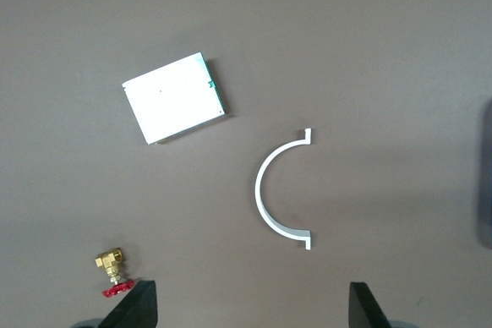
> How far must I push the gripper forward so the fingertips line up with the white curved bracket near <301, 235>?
Still 37.7 centimeters.
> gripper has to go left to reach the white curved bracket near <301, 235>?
no
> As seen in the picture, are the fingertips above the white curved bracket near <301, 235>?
No.
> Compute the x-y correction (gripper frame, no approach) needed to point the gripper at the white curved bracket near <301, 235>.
It's 5.6 centimeters to the right and 7.0 centimeters down in the gripper's frame.
